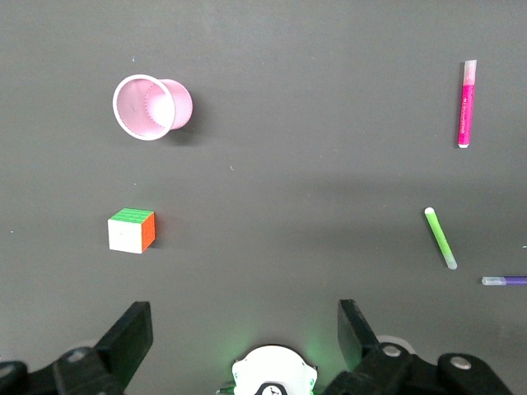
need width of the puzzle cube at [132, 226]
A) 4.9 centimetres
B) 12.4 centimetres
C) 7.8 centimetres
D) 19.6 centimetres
C
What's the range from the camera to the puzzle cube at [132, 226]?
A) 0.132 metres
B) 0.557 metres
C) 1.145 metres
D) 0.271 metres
B
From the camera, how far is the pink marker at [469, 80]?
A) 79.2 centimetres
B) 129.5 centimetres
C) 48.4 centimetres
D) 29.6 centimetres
C
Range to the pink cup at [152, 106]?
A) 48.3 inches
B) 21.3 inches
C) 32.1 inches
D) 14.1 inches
B
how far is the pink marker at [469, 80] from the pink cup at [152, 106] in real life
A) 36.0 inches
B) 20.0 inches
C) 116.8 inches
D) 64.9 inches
B
